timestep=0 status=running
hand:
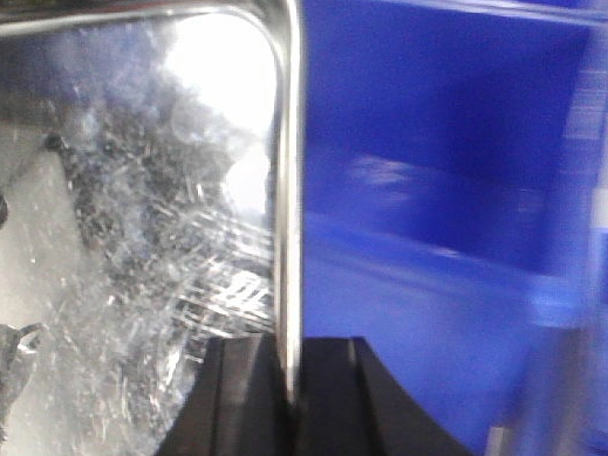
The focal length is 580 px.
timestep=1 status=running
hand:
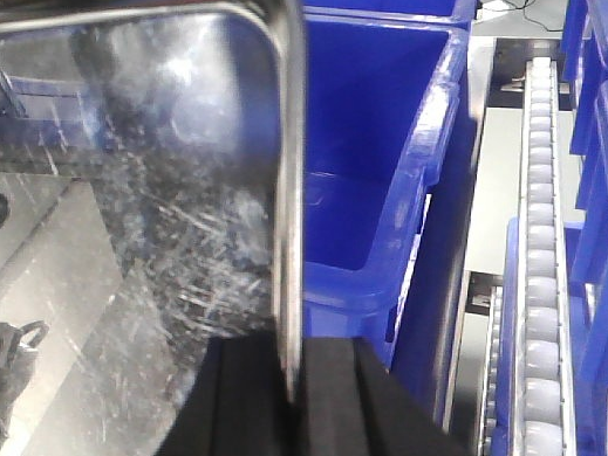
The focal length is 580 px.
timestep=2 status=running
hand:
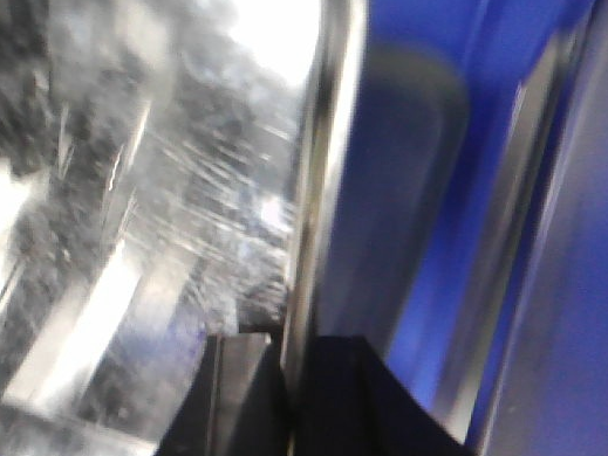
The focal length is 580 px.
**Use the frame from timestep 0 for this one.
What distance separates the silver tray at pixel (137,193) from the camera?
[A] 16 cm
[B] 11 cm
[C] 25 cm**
A

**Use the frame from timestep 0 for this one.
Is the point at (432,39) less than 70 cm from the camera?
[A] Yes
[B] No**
A

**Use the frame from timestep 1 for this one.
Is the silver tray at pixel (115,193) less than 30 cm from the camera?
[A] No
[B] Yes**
B

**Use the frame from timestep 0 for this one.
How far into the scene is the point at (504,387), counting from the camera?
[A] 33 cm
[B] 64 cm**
A

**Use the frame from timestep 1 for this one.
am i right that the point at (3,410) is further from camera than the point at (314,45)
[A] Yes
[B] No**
B

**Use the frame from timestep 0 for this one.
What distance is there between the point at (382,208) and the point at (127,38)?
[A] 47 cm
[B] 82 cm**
A

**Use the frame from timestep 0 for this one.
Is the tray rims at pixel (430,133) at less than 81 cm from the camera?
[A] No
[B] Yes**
B

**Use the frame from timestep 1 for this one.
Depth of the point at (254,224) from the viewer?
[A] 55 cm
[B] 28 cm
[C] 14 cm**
C

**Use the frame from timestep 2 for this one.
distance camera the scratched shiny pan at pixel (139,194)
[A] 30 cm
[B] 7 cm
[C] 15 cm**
C

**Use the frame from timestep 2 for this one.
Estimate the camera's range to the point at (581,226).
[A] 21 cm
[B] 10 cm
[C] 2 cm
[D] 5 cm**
A

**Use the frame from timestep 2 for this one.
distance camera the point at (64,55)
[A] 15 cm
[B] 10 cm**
A

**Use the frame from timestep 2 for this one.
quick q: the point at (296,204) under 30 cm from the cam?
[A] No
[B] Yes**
B

